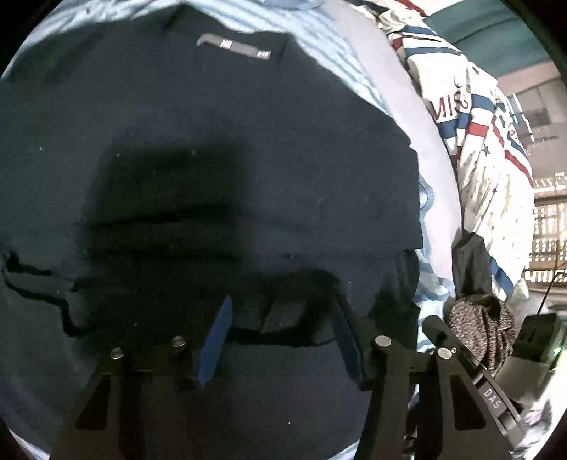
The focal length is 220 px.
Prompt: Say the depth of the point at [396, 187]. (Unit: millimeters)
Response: roughly 207mm

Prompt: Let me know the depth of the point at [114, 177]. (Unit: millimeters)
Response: roughly 99mm

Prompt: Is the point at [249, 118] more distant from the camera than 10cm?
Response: yes

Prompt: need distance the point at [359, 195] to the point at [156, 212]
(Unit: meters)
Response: roughly 0.163m

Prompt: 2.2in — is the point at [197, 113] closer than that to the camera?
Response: no

